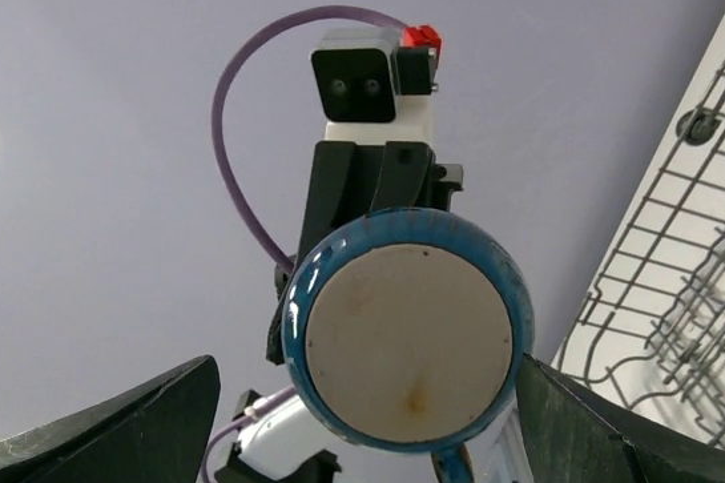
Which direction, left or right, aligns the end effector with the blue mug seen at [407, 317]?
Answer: right
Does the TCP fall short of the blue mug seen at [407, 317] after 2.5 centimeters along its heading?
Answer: no
